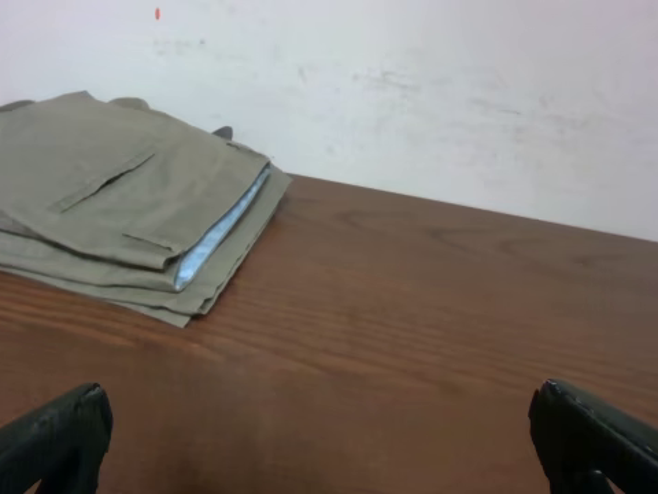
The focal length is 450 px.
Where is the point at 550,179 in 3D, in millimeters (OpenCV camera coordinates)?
(299, -92, 604)

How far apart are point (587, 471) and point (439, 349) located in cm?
29.6

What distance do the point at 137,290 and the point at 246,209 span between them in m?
0.150

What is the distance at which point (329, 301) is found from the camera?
38.9 cm

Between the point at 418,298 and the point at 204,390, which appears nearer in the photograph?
the point at 204,390

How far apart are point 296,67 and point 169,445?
1.429 feet

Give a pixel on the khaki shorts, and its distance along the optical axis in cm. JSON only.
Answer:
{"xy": [87, 192], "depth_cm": 38.0}

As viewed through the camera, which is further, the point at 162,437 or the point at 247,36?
the point at 247,36

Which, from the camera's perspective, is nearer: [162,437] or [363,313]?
[162,437]

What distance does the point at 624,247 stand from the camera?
620 mm

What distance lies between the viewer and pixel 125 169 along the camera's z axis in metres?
0.415

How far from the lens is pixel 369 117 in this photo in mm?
562

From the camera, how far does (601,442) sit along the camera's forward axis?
0.073m

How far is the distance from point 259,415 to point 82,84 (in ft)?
1.587

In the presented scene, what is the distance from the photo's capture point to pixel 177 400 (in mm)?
275

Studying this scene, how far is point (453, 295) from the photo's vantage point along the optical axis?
1.432ft

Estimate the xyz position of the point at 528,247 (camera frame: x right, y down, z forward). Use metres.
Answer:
(0.249, 0.001, 0.559)

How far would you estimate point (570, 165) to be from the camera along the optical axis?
0.594 metres
